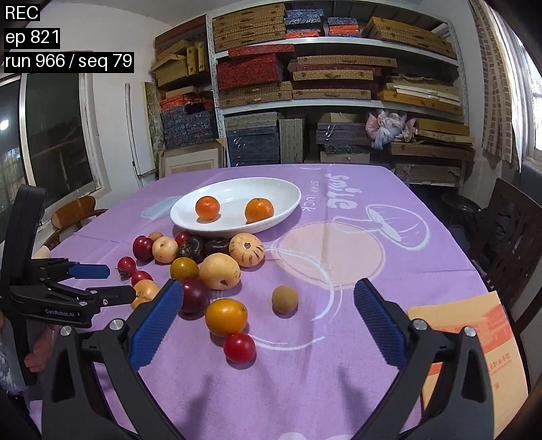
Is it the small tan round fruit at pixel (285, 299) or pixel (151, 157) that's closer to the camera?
the small tan round fruit at pixel (285, 299)
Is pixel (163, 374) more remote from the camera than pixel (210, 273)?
no
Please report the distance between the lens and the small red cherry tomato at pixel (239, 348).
148 mm
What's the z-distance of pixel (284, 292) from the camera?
200 mm
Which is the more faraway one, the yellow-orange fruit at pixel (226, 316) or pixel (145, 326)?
the yellow-orange fruit at pixel (226, 316)
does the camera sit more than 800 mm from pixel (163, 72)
yes
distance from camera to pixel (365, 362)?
137 mm
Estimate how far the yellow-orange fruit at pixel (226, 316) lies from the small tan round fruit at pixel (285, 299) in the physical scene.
61 mm
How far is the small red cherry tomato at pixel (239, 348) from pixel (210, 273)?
93 mm
